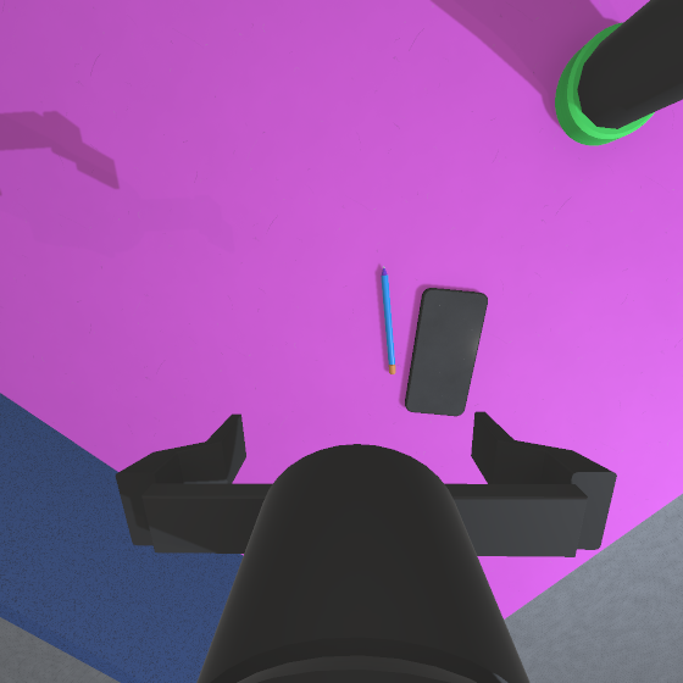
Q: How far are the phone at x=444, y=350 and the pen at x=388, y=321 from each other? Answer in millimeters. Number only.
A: 74
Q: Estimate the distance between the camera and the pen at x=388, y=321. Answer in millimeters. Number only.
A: 347
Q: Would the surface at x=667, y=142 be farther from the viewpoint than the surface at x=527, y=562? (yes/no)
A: No
